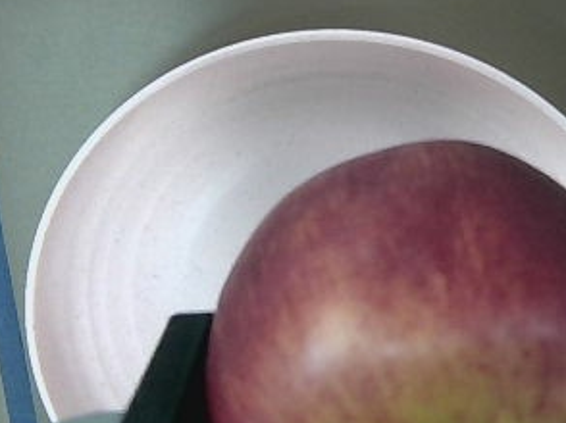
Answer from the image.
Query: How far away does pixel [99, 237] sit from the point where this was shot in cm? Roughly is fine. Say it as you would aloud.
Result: Thirty centimetres.
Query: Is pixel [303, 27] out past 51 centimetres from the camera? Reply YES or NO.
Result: NO.
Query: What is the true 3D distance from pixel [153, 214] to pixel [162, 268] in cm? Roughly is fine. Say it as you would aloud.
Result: Two centimetres.
